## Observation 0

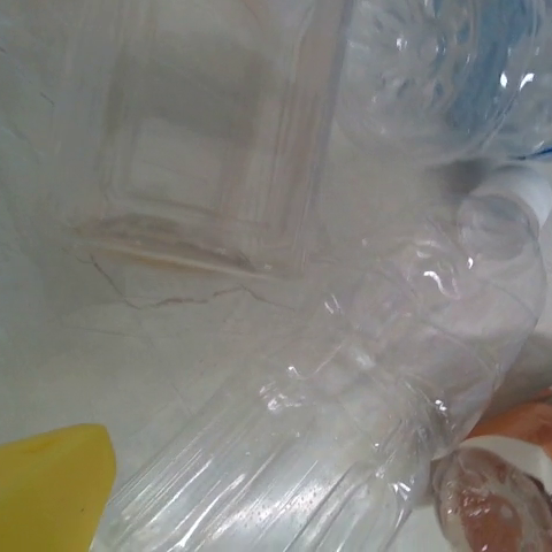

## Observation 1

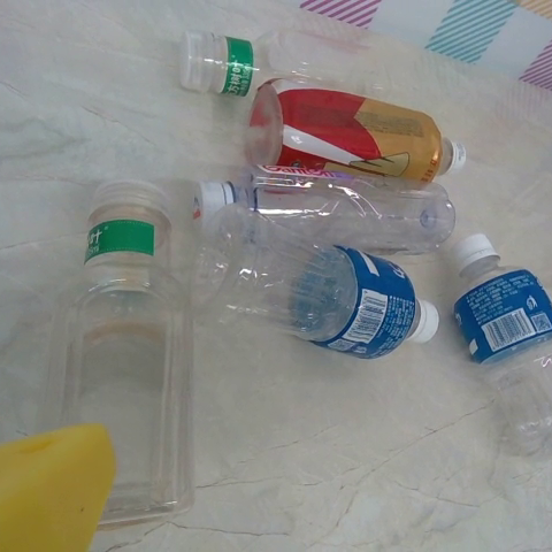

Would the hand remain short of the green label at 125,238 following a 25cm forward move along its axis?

nope

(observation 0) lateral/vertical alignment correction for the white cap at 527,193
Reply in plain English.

The move is 7.8cm to the right and 2.3cm up.

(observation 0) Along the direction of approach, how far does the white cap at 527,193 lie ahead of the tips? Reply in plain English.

Approx. 11.1cm.

